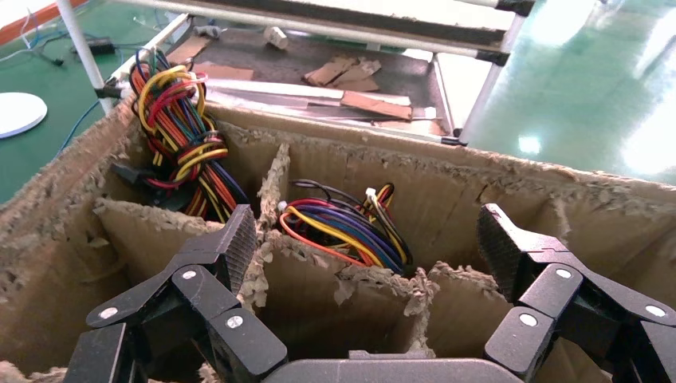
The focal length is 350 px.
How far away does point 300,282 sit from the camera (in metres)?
0.201

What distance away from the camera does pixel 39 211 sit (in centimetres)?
16.2

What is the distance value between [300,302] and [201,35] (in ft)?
5.116

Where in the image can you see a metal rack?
(383, 37)

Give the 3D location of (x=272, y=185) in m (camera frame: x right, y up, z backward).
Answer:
(-0.041, 0.006, -0.211)

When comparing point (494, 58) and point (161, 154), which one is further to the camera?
point (494, 58)

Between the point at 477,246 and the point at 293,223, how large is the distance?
156 mm

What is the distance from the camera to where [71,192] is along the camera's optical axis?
0.580ft

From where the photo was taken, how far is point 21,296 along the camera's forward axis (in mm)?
155

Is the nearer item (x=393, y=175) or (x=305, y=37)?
(x=393, y=175)

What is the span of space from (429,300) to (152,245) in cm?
15.9

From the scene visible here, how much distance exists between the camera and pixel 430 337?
227 mm

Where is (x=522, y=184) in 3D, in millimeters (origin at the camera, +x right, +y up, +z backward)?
(124, 7, -235)

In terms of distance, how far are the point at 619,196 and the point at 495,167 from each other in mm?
87

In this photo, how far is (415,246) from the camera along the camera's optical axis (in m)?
0.284

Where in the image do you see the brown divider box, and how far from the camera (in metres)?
(510, 179), 0.235 metres

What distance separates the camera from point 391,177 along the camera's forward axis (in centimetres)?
24.5

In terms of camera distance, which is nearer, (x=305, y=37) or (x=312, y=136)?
(x=312, y=136)

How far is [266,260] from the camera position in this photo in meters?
0.181
